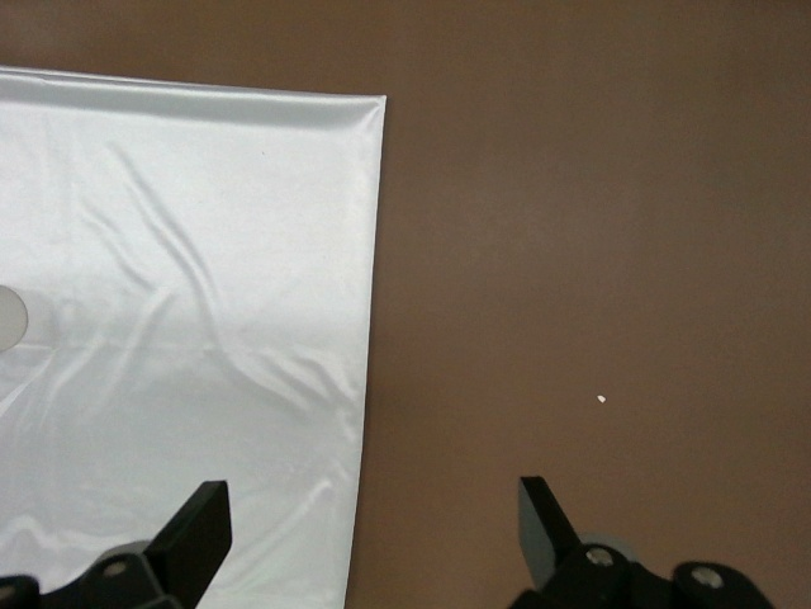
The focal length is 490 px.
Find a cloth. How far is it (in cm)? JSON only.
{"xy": [178, 330], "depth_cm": 63.7}
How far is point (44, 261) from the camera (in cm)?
63.4
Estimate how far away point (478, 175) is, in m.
0.61
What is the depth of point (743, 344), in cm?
61.5
